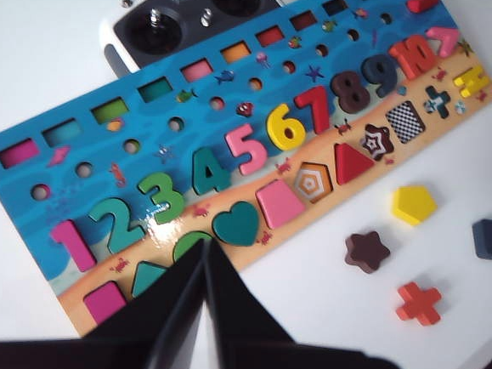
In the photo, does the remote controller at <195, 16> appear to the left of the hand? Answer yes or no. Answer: yes
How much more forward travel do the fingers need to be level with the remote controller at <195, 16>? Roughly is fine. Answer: The remote controller at <195, 16>: 269 mm.
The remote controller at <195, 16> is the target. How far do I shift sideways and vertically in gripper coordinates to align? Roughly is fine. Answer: Go 34 mm to the left and 65 mm up.
